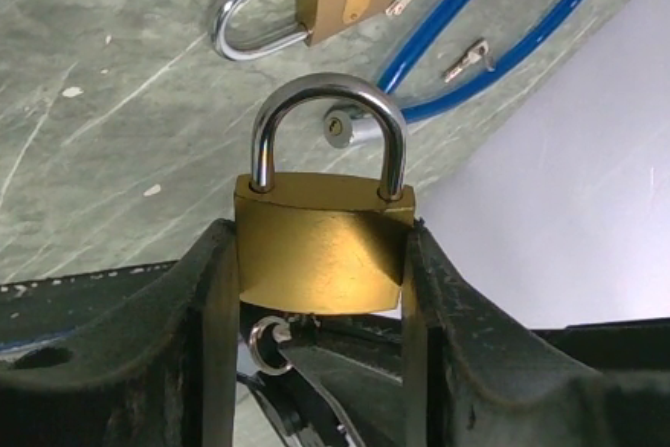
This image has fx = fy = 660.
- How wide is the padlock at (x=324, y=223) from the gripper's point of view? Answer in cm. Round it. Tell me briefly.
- I'd put it at 4 cm.
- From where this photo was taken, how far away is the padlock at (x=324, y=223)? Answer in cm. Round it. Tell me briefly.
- It's 13 cm away.
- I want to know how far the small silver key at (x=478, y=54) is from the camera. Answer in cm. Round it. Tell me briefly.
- Roughly 50 cm.
